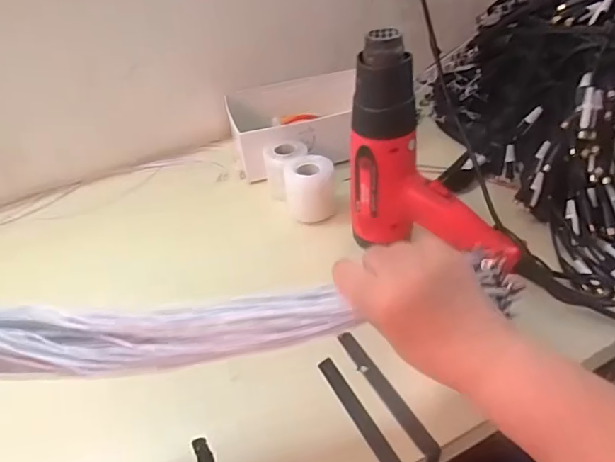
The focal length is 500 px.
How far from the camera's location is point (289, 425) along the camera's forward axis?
0.44 meters

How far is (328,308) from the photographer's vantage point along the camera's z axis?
352 mm

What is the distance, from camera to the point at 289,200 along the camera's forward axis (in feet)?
2.05

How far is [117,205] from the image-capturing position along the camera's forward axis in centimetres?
74.9

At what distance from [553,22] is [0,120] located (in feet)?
2.42

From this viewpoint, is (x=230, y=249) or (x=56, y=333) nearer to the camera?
(x=56, y=333)

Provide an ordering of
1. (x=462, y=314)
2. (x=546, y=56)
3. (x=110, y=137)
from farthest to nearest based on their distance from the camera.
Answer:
1. (x=110, y=137)
2. (x=546, y=56)
3. (x=462, y=314)

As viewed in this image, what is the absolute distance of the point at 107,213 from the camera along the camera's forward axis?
744 mm

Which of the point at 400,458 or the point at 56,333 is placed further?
the point at 400,458

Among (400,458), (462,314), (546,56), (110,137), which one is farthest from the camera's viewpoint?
(110,137)

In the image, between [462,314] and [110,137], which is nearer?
[462,314]

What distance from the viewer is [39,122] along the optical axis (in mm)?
723

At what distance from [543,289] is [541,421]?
0.719 feet

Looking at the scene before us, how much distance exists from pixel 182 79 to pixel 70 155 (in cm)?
20.9

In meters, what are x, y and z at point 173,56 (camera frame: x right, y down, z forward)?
(-0.209, -0.273, 0.778)

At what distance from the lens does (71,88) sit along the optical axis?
0.72 m

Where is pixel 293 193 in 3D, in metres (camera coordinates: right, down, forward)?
(-0.018, -0.046, 0.618)

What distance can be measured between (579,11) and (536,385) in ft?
1.58

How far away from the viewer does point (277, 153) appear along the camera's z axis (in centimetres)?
65.3

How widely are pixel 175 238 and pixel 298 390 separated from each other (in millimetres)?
415

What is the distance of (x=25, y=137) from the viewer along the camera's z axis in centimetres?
72.5

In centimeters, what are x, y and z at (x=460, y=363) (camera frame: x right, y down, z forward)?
(9.5, 8.3, 31.0)

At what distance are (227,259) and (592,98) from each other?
1.817 ft
